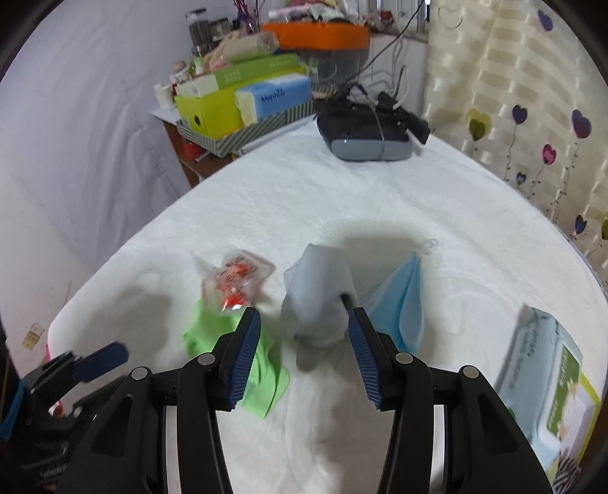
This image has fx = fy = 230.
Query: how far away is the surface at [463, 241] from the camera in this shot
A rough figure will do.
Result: Maybe 22 centimetres.
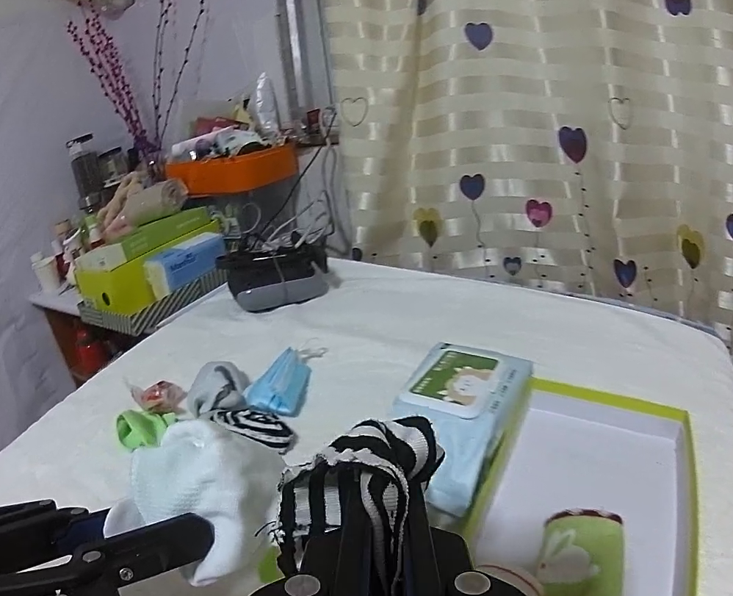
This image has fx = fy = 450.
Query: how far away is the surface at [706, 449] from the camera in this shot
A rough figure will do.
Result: Maybe 31 centimetres.
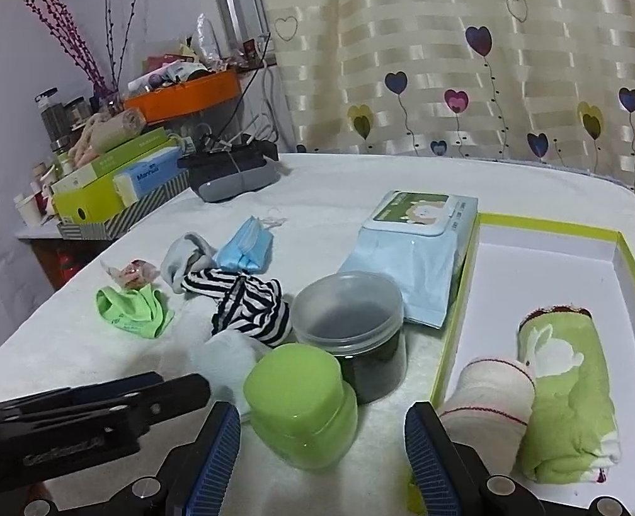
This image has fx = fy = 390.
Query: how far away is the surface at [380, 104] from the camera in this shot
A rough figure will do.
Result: Maybe 74 centimetres.
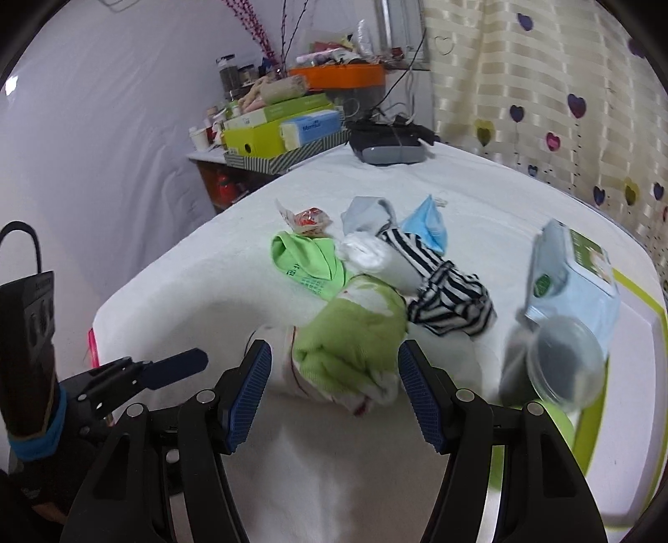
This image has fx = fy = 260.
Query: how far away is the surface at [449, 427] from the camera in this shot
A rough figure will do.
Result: Maybe 6 centimetres.
